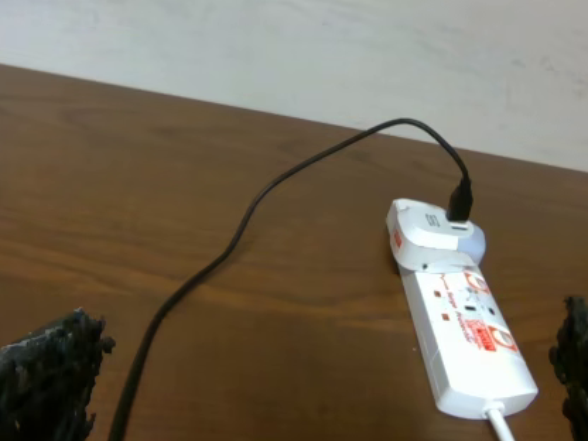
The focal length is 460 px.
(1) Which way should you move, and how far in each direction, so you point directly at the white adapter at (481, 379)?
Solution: Needs 9.6 centimeters to the right and 14.4 centimeters down to point at the white adapter at (481, 379).
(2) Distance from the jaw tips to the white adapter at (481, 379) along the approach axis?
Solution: About 12.7 centimeters.
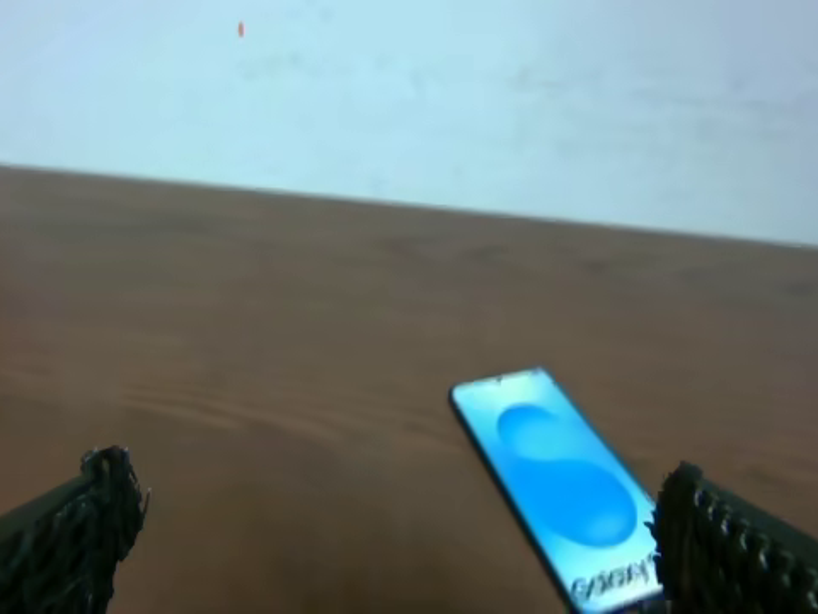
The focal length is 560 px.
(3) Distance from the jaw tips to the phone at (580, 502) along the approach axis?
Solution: About 14.6 centimeters.
